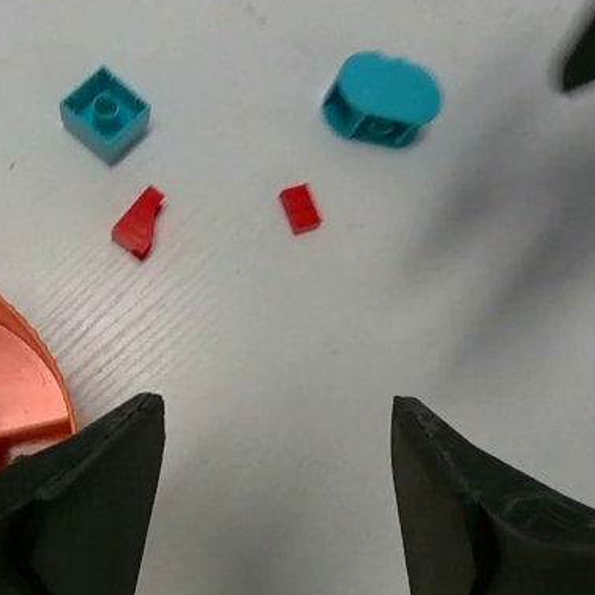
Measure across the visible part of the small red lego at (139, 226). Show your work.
Actual size ≈ 3.3 cm
Edges: (125, 248), (162, 194)
Apparent size = √((162 - 125)² + (248 - 194)²) = 65 px
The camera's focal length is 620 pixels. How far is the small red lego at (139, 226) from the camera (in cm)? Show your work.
Distance from the camera = focal length · actual size / apparent size = 620 · 3.3 / 65 = 31.5 cm
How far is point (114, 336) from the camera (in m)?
0.312
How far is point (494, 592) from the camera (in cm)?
7.0
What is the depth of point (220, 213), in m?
0.340
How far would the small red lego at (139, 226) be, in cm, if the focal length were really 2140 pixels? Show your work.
Distance from the camera = focal length · actual size / apparent size = 2140 · 3.3 / 65 = 108.6 cm
